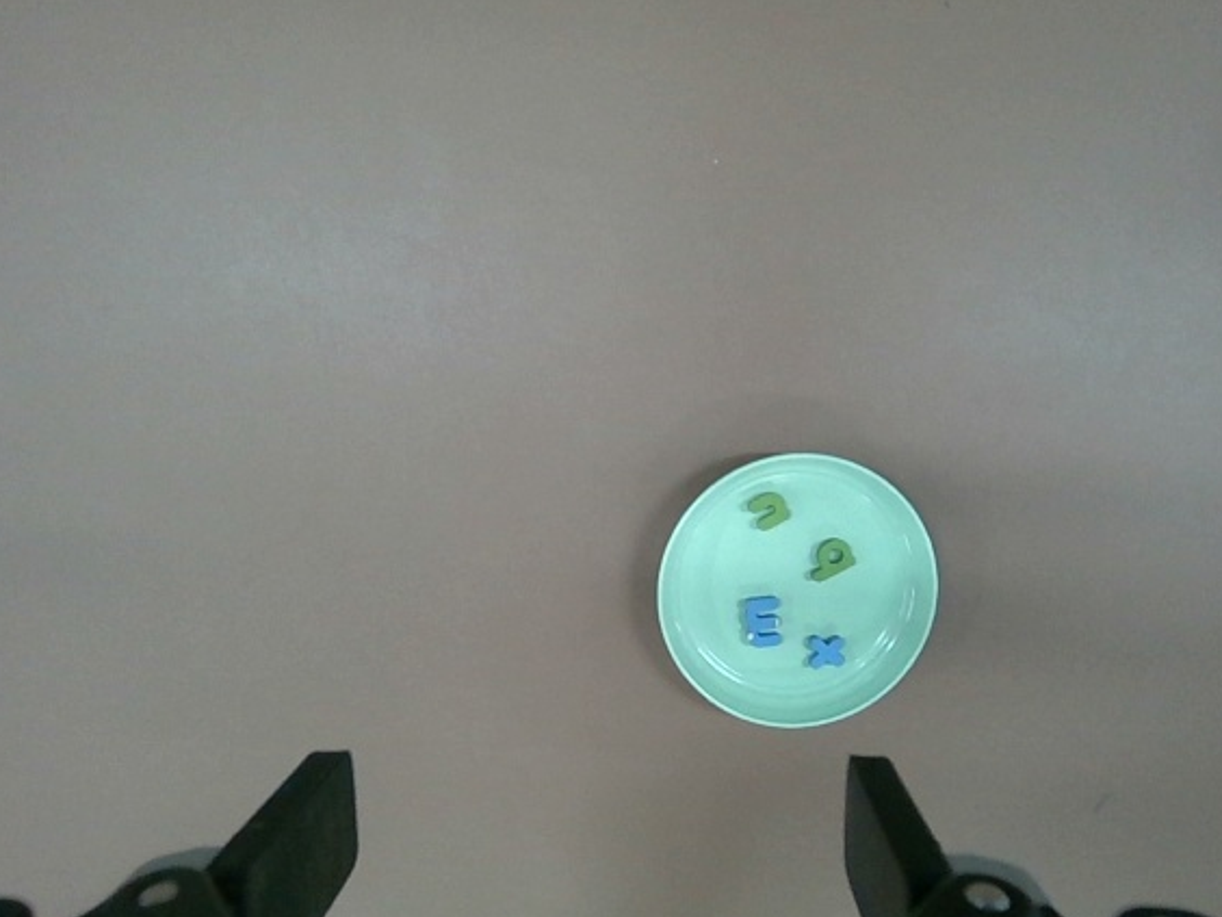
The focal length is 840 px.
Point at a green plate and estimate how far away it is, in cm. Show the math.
Location: (807, 532)
Endpoints: (698, 690), (896, 492)
Size in the image = √((896 − 698)² + (690 − 492)²) = 280 px
Actual size ≈ 19.9 cm
Depth = focal length × actual size ÷ size in the image = 840 × 19.9 ÷ 280 = 59.7 cm
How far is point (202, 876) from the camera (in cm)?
11.2
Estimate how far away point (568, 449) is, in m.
0.598
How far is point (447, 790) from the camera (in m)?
0.631
